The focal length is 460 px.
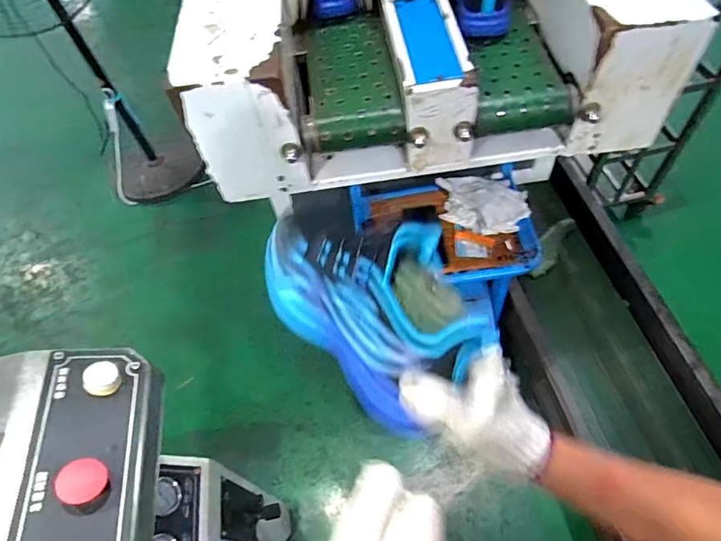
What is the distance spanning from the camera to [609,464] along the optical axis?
0.352 meters

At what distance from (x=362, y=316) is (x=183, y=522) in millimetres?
530

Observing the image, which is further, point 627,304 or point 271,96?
point 627,304

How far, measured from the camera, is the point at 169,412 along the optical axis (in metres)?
1.467

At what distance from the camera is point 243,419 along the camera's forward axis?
1.422 m

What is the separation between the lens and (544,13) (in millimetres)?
787

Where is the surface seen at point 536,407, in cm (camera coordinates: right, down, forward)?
(50.6, 39.4, 127.3)

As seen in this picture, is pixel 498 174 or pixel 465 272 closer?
pixel 465 272

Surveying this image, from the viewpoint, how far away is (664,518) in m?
0.335

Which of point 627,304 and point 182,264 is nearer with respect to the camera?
point 627,304

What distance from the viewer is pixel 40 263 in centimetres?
182.0

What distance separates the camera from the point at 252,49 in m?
0.636

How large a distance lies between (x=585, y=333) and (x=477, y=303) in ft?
1.104

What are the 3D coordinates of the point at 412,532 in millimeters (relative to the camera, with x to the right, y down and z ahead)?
(23, 114, 192)

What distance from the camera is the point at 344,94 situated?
2.361ft

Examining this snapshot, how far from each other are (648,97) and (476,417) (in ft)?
2.002

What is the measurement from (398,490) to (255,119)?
0.557 meters

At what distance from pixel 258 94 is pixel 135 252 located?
59.05 inches

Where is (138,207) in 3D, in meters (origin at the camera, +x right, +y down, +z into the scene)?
(-0.913, -0.256, 1.952)

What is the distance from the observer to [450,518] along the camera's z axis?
1.227 metres

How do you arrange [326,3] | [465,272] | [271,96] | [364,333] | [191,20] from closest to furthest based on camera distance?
[364,333]
[271,96]
[191,20]
[326,3]
[465,272]

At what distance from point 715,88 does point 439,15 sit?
1.074m

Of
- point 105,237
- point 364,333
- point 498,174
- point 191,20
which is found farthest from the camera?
point 105,237
